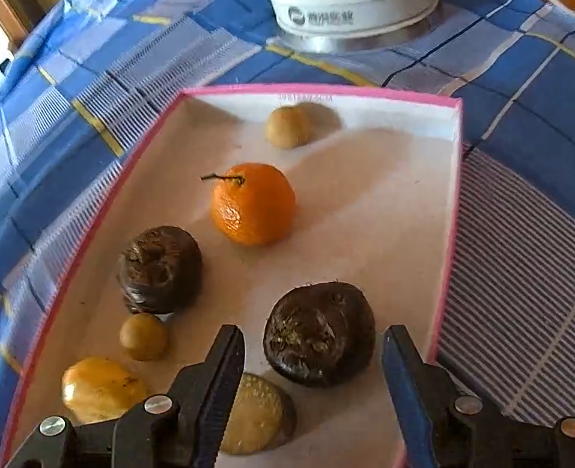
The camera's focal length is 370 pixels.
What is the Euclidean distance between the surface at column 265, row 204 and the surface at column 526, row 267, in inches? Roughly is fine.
~5 in
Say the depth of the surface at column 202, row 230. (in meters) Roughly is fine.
~0.21 m
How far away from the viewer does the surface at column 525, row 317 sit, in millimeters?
~139 mm
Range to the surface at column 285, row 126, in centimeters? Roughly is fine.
~21 cm
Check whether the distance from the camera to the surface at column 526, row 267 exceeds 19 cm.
no
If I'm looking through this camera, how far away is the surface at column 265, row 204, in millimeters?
~169 mm
